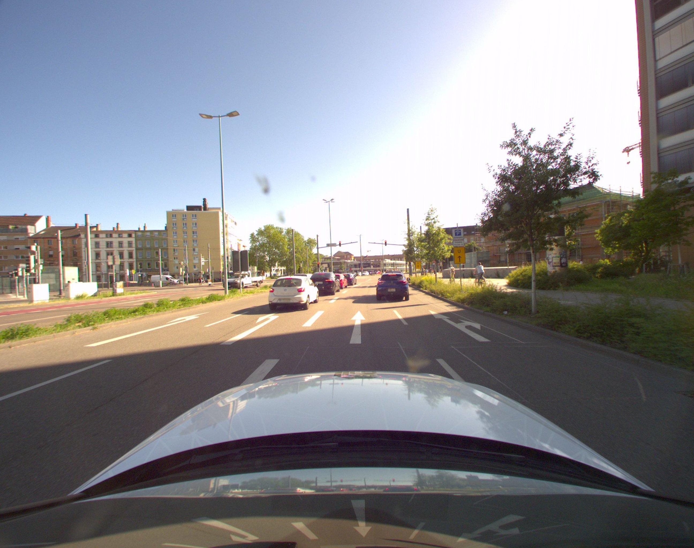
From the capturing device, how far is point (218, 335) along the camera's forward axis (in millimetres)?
6636

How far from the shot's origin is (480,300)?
10.1 meters

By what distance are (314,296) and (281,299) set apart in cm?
219

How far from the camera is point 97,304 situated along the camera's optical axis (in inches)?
640

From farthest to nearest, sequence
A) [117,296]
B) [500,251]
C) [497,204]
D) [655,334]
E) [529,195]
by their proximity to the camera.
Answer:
[117,296] > [500,251] > [497,204] > [529,195] > [655,334]

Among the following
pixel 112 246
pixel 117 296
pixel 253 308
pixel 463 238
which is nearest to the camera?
pixel 253 308

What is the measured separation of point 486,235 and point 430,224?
11.2 metres

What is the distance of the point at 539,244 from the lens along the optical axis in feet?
24.7

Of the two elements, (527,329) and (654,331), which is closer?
(654,331)

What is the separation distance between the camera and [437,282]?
64.1ft

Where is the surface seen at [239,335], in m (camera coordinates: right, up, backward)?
(-2.80, -1.56, -6.48)

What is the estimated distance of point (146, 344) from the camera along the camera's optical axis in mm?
5833

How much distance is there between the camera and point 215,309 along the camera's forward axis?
11665mm

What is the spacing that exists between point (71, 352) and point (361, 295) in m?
13.7

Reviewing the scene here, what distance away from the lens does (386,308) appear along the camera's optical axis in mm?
11197

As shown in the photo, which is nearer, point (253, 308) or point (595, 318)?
point (595, 318)

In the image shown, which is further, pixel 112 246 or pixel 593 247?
pixel 112 246

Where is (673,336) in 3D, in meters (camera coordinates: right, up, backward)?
(4.73, -0.93, -3.82)

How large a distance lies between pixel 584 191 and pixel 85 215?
33.1 meters

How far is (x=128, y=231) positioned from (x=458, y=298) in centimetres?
10045

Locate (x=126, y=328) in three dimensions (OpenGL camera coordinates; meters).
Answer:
(-6.54, -1.62, -7.53)

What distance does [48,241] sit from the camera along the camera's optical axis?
76.8 m

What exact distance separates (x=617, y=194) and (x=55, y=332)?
54.1 metres
